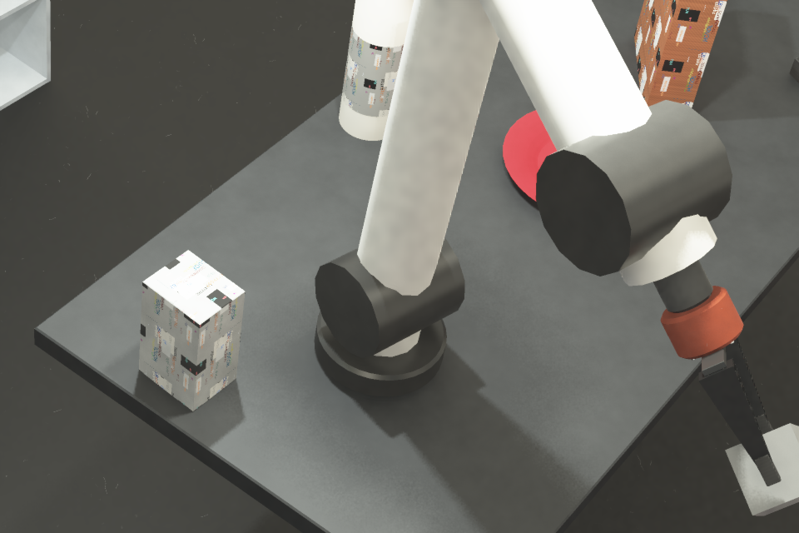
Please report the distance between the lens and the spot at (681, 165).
142 cm, roughly.
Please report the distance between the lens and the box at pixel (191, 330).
178 cm, roughly.
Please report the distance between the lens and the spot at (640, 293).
208 cm, roughly.
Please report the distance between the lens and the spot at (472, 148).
222 cm, roughly.
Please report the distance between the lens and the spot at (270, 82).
341 cm, roughly.
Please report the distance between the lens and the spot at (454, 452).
188 cm, roughly.
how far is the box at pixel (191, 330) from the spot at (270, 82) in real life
They're about 168 cm apart.
